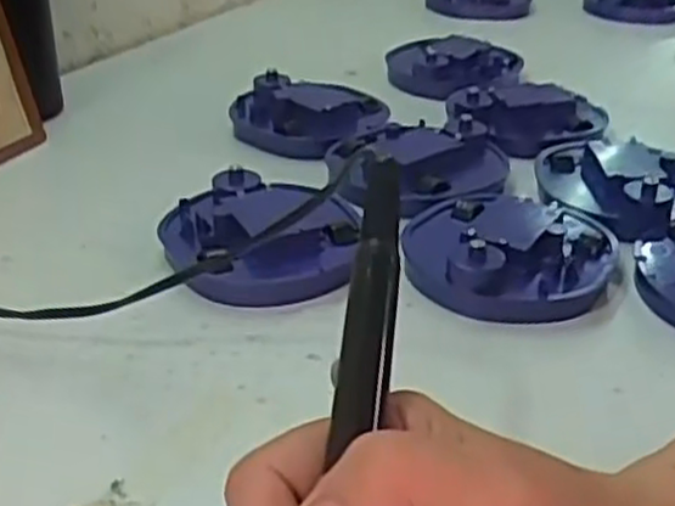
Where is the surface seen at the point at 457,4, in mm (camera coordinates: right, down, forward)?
(125, -258, 937)

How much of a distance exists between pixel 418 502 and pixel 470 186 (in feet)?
1.20

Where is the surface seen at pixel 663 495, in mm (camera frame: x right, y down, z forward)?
(87, 65, 242)

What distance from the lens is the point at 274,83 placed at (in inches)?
25.35

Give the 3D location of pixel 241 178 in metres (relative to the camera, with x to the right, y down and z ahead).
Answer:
(-0.054, -0.042, 0.506)

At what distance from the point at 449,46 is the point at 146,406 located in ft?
1.51

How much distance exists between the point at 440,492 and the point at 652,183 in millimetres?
374

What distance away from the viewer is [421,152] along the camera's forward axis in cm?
55.3

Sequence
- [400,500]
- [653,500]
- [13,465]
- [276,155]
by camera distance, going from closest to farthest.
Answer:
1. [400,500]
2. [653,500]
3. [13,465]
4. [276,155]

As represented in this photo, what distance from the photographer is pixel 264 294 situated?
440 millimetres

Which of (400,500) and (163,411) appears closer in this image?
(400,500)

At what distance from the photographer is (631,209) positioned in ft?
1.66

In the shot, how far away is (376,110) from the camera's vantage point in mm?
637

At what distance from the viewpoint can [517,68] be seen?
740 mm

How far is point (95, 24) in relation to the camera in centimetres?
76.8

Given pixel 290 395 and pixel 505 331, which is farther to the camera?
pixel 505 331

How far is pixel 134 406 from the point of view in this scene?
1.240 ft

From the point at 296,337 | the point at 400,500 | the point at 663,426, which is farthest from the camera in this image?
the point at 296,337

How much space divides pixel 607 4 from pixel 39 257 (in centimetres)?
70.1

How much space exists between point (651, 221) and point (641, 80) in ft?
1.23

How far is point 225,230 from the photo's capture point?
462 millimetres

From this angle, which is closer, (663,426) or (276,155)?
(663,426)

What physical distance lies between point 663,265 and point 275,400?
0.21m
